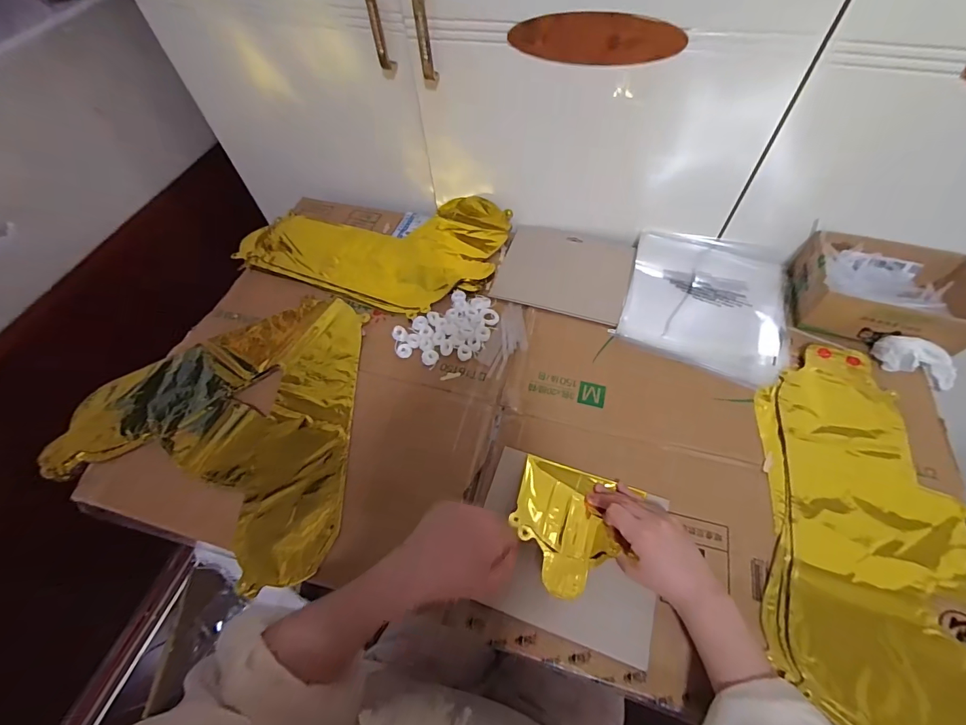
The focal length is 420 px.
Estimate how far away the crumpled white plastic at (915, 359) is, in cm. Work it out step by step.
Edge pixels: (872, 345), (956, 376)
Real size ≈ 11.2 cm
Size in the image = √((956 − 872)² + (376 − 345)²) = 90 px
Depth = focal length × real size / size in the image = 420 × 11.2 / 90 = 52.3 cm
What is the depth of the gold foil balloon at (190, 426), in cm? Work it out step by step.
Edge pixels: (39, 457), (349, 455)
Real size ≈ 39.2 cm
Size in the image = √((349 − 39)² + (457 − 455)²) = 310 px
Depth = focal length × real size / size in the image = 420 × 39.2 / 310 = 53.1 cm
